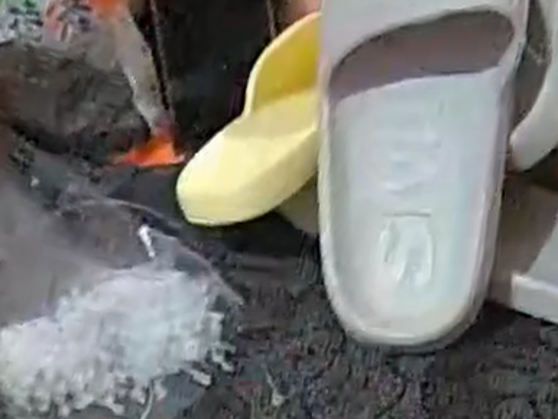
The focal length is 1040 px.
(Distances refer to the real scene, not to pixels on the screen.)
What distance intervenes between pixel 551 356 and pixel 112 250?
24.3cm

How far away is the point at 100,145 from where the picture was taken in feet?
2.322

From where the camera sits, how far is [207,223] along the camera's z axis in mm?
585

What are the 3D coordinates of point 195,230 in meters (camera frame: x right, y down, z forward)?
(-0.046, 0.012, 0.585)

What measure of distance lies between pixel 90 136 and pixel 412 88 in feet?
0.819

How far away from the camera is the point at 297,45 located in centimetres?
66.5

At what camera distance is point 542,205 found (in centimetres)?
60.2

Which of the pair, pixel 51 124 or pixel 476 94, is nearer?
pixel 476 94

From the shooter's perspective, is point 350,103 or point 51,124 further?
point 51,124

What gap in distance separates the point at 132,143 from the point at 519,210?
0.270 metres

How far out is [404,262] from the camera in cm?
54.5

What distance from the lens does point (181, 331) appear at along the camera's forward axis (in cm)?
53.8

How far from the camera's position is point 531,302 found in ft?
1.802

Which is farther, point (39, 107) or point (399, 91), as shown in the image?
point (39, 107)

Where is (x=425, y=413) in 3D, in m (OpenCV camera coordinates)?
(0.072, 0.101, 0.511)

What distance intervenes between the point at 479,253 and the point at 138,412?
190 millimetres

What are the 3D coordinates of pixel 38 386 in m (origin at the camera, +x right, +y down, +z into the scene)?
(-0.116, 0.086, 0.518)

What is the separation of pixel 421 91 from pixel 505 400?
0.550 ft

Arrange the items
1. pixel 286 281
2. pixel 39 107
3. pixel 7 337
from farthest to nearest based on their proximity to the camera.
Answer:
pixel 39 107 > pixel 286 281 > pixel 7 337

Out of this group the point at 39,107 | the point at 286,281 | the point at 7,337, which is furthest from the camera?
the point at 39,107

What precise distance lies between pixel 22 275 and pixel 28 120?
154 mm

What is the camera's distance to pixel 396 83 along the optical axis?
0.556 meters

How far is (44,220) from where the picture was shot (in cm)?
58.9
